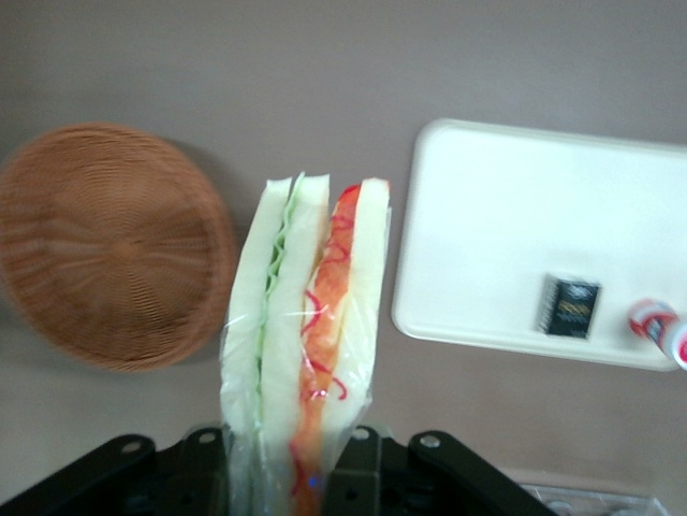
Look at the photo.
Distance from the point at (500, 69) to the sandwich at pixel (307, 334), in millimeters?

447 millimeters

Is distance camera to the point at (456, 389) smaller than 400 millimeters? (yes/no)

no

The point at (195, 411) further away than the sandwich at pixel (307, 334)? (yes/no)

yes

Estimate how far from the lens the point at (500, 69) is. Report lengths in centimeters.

45.8 centimeters

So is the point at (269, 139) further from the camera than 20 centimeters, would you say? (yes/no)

yes

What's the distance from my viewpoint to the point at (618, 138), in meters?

0.469 meters

